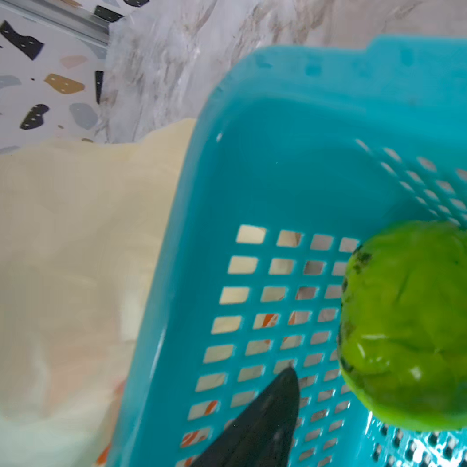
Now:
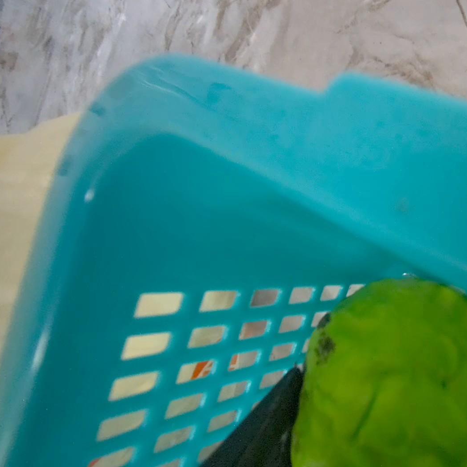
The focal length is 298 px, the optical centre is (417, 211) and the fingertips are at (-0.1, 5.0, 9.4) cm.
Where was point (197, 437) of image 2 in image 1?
[273, 351]
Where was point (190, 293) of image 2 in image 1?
[270, 229]
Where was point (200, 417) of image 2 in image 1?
[276, 334]
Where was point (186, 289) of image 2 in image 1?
[268, 225]
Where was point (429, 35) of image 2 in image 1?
[448, 32]
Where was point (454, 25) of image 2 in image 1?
out of view
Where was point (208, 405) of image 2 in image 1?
[281, 325]
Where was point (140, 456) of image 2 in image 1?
[236, 354]
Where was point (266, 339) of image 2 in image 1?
[322, 279]
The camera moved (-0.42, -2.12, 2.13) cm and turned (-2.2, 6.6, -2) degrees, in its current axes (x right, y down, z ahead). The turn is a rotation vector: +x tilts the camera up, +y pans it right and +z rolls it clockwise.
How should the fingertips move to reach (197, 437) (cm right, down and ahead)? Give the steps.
In image 1: (273, 351)
Lens distortion: small
Without the rotation = (273, 351) rotated by (2.2, -6.6, 2) degrees = (226, 340)
Disparity in y = 340 − 437 = -97 px
Pixels from centre = 340 − 211 = 129 px
Depth = (focal length × move down − pixels from centre × move ahead) / disparity = (298 × (-2.12) − 129 × 2.13) / (-97) = (-631.76 − 274.77) / (-97) = -906.53 / (-97) = 9.3 cm
Right of the camera ≈ -6.9 cm
Down from the camera ≈ 6.7 cm
From the fingertips = (right, down, depth) − fingertips = (-6.9, 6.7, 9.3) − (-0.1, 5.0, 9.4) = (-6.8, 1.7, -0.1) cm
If I closed now, would that point be between the fingertips? no
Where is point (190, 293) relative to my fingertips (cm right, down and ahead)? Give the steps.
In image 1: (270, 229)
Lens distortion: small
Without the rotation = (270, 229) rotated by (2.2, -6.6, 2) degrees = (224, 212)
Disparity in y = 212 − 293 = -81 px
Pixels from centre = 212 − 211 = 1 px
Depth = (focal length × move down − pixels from centre × move ahead) / disparity = (298 × (-2.12) − 1 × 2.13) / (-81) = (-631.76 − 2.13) / (-81) = -633.89 / (-81) = 7.8 cm
Right of the camera ≈ -6.0 cm
Down from the camera ≈ 2.0 cm
From the fingertips = (right, down, depth) − fingertips = (-6.0, 2.0, 7.8) − (-0.1, 5.0, 9.4) = (-5.9, -3.0, -1.6) cm
If I closed now, would that point be between the fingertips? no
